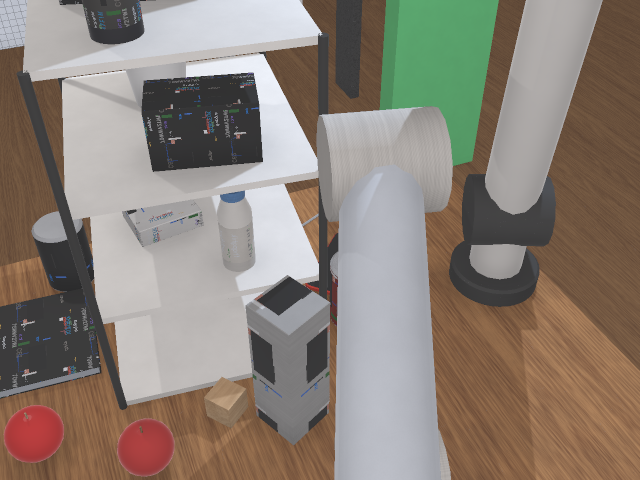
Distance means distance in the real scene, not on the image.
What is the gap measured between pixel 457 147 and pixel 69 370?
199.7cm

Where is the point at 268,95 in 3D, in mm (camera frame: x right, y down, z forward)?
(-67, -188, 917)

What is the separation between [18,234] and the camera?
243.4 centimetres

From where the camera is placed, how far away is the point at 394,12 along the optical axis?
7.375 feet

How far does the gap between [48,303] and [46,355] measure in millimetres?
106

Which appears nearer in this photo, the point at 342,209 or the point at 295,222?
the point at 342,209

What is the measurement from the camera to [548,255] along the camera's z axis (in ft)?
7.692

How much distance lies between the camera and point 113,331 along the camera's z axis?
1.043 metres

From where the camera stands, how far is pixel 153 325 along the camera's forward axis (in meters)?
1.040

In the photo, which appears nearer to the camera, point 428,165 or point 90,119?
point 428,165

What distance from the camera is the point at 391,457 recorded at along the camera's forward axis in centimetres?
42.9

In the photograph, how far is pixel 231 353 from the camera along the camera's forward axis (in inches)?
39.32

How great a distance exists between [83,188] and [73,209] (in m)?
0.037

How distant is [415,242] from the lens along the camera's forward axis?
52.1 centimetres

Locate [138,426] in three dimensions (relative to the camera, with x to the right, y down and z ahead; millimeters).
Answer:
(-218, 224, 844)

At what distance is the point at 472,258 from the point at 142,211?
501mm

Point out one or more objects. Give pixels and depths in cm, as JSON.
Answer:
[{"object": "block", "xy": [226, 402], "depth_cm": 89.8}, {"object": "can", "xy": [60, 252], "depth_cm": 104.9}]

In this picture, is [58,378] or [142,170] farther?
[58,378]
